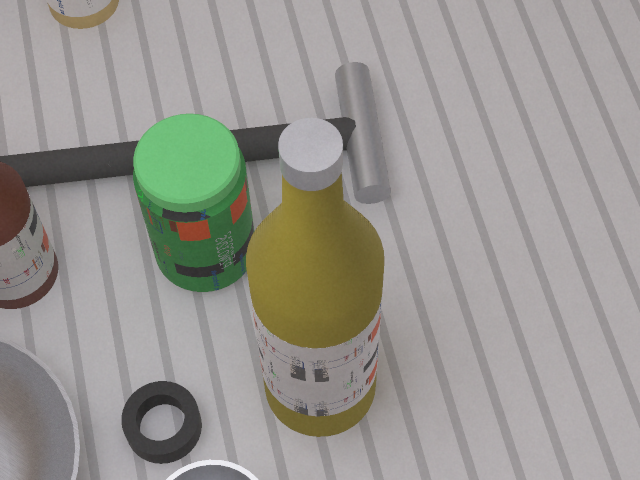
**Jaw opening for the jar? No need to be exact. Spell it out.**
Seventy millimetres.

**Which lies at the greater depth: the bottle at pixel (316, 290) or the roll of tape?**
The roll of tape.

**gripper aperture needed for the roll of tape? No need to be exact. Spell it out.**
Fifty-one millimetres.

